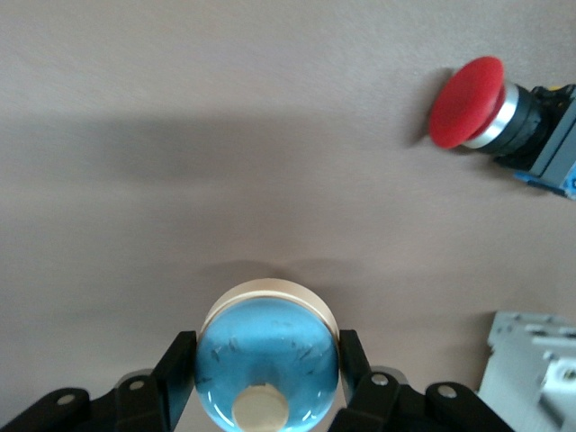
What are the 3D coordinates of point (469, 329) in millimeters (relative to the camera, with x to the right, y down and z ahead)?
(102, 64, 196)

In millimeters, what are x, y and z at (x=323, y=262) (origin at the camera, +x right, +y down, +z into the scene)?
(18, 24, 184)

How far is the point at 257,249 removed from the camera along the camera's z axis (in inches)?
7.19

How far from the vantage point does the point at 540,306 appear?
19.1 cm

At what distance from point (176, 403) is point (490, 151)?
0.521 feet

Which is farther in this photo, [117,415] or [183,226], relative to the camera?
[183,226]

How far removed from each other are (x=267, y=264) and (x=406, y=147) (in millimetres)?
91

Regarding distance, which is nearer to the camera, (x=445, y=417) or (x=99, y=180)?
(x=445, y=417)

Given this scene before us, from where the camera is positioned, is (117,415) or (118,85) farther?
(118,85)

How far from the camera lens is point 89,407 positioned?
105 millimetres

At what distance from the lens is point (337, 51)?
15.5 centimetres

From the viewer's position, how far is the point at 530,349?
0.165m

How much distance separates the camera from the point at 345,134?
0.542 ft

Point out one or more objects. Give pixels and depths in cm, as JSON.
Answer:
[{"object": "blue bell", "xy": [267, 361], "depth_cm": 12.3}]

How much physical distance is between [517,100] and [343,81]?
0.230 ft

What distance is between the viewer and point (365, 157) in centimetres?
16.8

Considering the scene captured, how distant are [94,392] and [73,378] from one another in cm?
1.5

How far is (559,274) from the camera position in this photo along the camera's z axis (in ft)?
0.610
